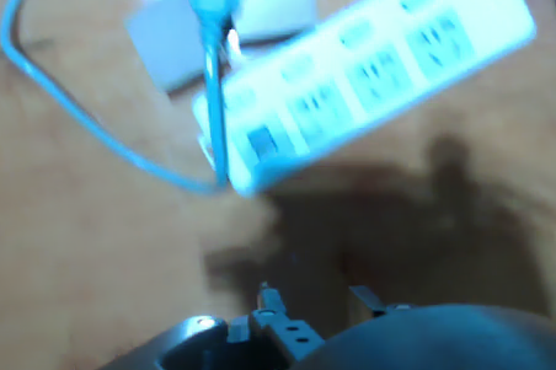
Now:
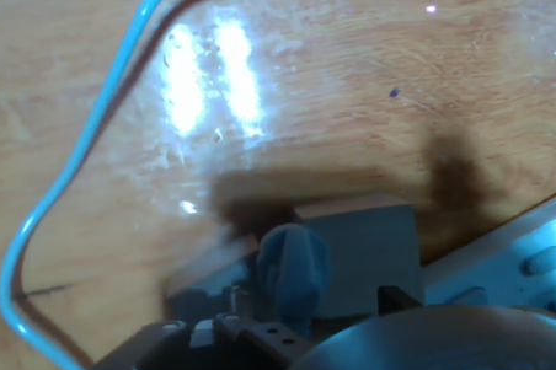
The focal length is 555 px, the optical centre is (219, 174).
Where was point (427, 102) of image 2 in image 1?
out of view
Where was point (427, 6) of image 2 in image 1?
out of view
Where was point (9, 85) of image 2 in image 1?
out of view
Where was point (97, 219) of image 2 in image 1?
out of view
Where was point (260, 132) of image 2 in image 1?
out of view
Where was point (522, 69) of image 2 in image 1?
out of view
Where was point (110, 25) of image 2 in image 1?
out of view
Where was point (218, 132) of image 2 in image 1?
out of view
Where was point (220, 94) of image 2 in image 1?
out of view
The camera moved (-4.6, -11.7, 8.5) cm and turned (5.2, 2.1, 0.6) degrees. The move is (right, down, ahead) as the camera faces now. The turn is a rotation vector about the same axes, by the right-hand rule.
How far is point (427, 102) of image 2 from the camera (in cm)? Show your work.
In image 1: out of view, so can't triangulate
Estimated depth ≈ 29.7 cm
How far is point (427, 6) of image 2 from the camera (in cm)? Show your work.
In image 1: out of view, so can't triangulate
Estimated depth ≈ 29.4 cm
